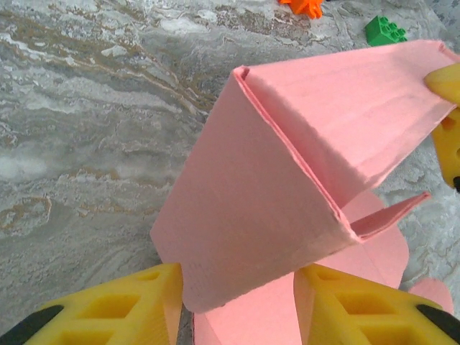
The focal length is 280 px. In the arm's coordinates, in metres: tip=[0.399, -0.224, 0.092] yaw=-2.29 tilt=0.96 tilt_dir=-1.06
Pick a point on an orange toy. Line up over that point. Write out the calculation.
Orange toy: pixel (312, 12)
Going straight down, the gripper lands at: (237, 279)
Offset right in the picture: about 0.111 m
Offset up in the picture: about 0.266 m
Picture right, in the arm's axes = (cos(yaw), sin(yaw)) = (cos(-2.29), sin(-2.29)) = (-0.659, -0.752)
Picture up, in the arm's axes = (-sin(yaw), cos(yaw)) = (0.752, -0.659)
Move = offset right * picture right + offset up * picture up = 0.111 * (-0.659, -0.752) + 0.266 * (0.752, -0.659) = (0.127, -0.259) m
New position = tip + move = (0.399, -0.224) + (0.127, -0.259) = (0.526, -0.483) m
Distance to move = sqrt(0.127^2 + (-0.259)^2) = 0.288 m
Lined up already (within 0.02 m)? 0.288 >= 0.02, so no
